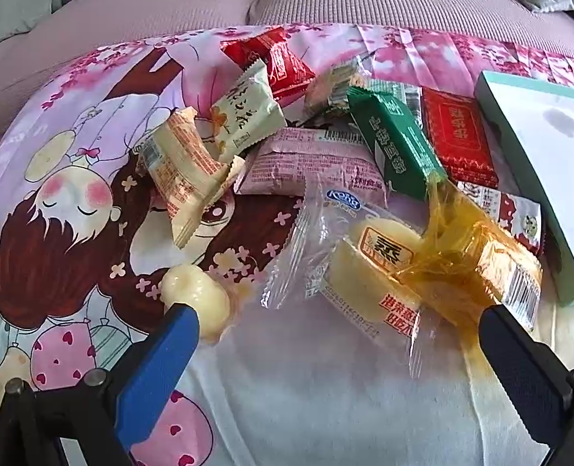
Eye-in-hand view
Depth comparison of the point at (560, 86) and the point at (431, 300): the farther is the point at (560, 86).
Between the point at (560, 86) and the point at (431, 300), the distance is 32 centimetres.
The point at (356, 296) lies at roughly 15 centimetres from the camera.
